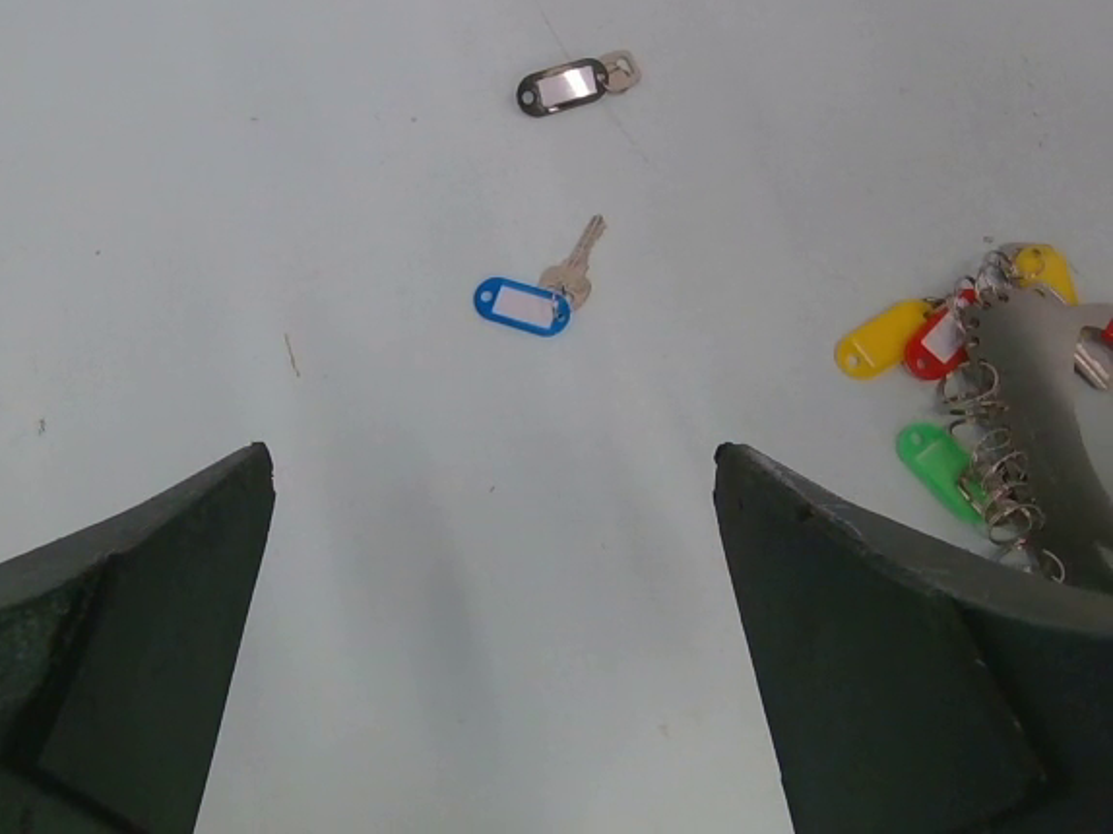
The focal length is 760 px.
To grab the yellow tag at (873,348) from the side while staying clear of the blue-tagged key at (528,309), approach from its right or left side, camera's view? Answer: Right
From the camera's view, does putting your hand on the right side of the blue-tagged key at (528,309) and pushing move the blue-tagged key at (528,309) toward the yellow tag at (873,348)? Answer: No
